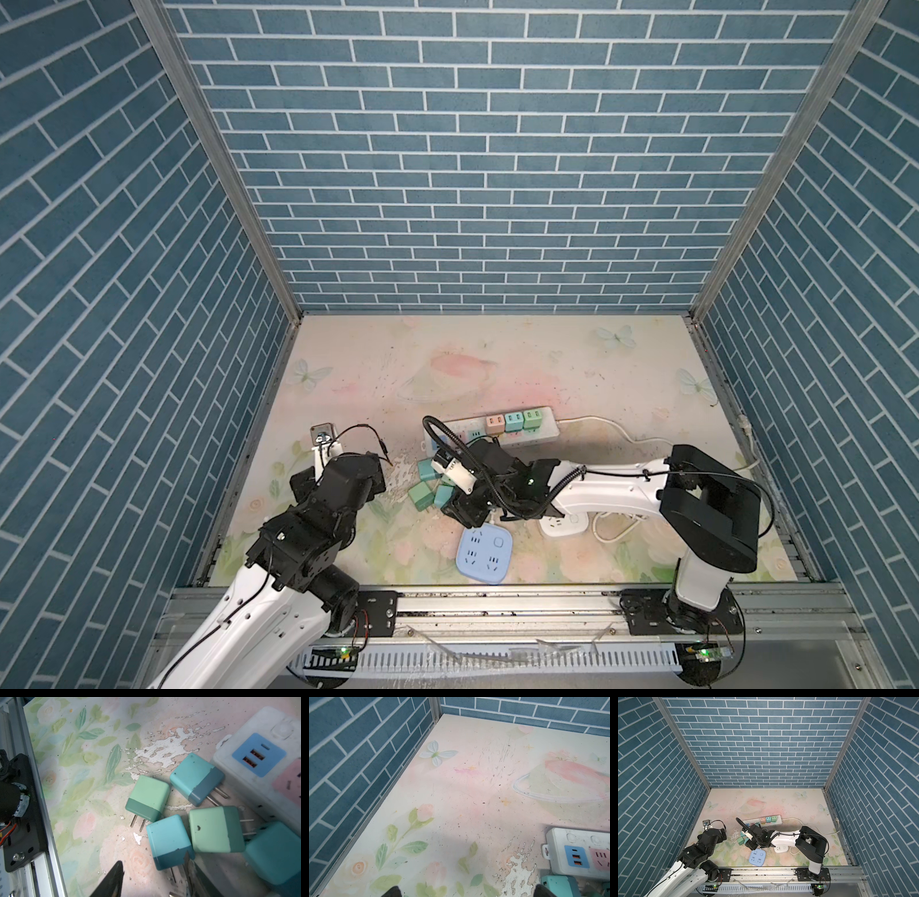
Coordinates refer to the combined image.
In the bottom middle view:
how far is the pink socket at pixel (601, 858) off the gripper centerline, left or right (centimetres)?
Right: 23.8cm
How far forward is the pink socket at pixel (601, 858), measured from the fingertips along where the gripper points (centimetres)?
11.3cm
